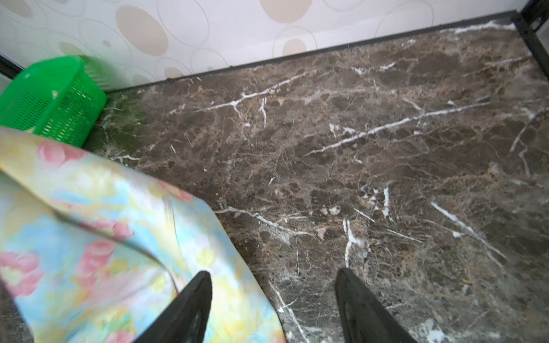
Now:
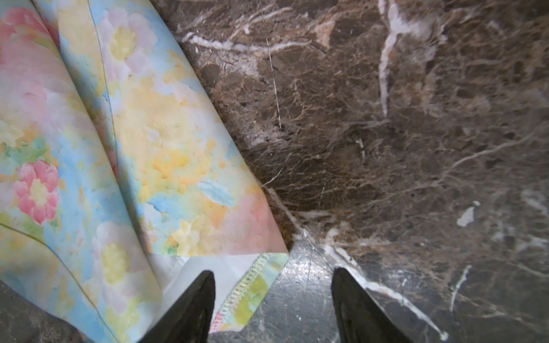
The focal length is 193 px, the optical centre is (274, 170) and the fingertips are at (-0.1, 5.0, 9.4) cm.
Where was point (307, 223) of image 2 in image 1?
[309, 334]
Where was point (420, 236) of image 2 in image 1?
out of view
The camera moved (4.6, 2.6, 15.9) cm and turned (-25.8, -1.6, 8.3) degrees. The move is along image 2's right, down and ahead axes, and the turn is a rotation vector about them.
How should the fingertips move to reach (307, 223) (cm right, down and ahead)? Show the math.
In image 1: (309, 334)
Lens distortion: small
Corrected for the turn = (309, 334) rotated by (25.8, 1.6, -8.3) degrees = (320, 216)
Disparity in x = 320 − 307 = 13 px
Pixels from centre = 320 − 274 = 46 px
Depth = (focal length × move right − pixels from centre × move ahead) ÷ disparity = (193 × 4.6 − 46 × 15.9) ÷ 13 = (887.8 − 731.4) ÷ 13 = 156.4 ÷ 13 = 12.0 cm
Right of the camera ≈ 2.1 cm
Down from the camera ≈ 3.1 cm
From the fingertips = (right, down, depth) − fingertips = (2.1, 3.1, 12.0) − (-0.1, 5.0, 9.4) = (2.2, -1.9, 2.6) cm
If I closed now, would that point be between the fingertips? no
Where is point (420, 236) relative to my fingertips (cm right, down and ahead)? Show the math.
In image 1: out of view, so can't triangulate
Depth ≈ 11.2 cm
Right of the camera ≈ 8.5 cm
Down from the camera ≈ 3.6 cm
From the fingertips = (right, down, depth) − fingertips = (8.5, 3.6, 11.2) − (-0.1, 5.0, 9.4) = (8.6, -1.4, 1.8) cm
If I closed now, would that point be between the fingertips? no
